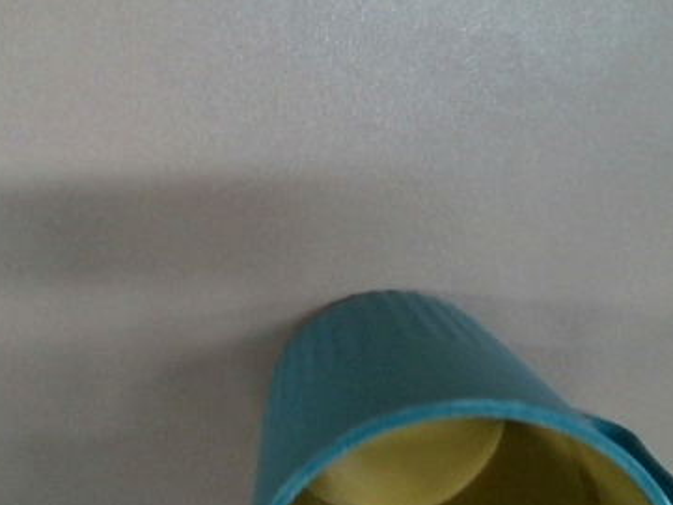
Operator: In the actual world, the point at column 521, row 241 is how far from the point at column 58, row 382? Give it in mm. Roughly is fine.
Robot: 144
Operator: What's the camera's distance to the point at column 521, row 241? Give it in mm. Roughly is fine.
Robot: 214
Operator: So how far away from us is the point at column 254, row 291 in this picture? Give it in mm. Roughly is fine.
Robot: 211
Operator: camera to the point at column 176, row 422 distance pls
Give it in mm. Roughly is fine.
Robot: 217
Operator: Q: distance between the point at column 21, row 386 and the point at column 176, row 422? Give it in mm. Roughly is fine.
Robot: 49
Operator: Let me know the depth of the point at column 118, row 258. Give it in mm. Roughly is fine.
Robot: 206
Operator: please estimate depth for the point at column 21, row 386
Give it in mm. Roughly is fine.
Robot: 212
Operator: In three-dimensional space, how far apart are the point at column 118, row 258 and the point at column 254, row 291? Give it in mm. Roughly is fine.
Robot: 41
